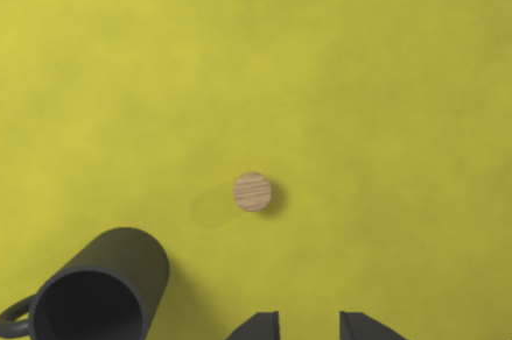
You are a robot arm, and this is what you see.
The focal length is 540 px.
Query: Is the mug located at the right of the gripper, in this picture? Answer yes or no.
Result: no
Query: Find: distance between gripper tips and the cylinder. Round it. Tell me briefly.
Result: Distance from the claw tips to the cylinder is estimated at 25cm.
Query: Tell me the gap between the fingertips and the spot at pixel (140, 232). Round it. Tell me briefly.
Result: The spot at pixel (140, 232) lies roughly 28cm from the fingertips.
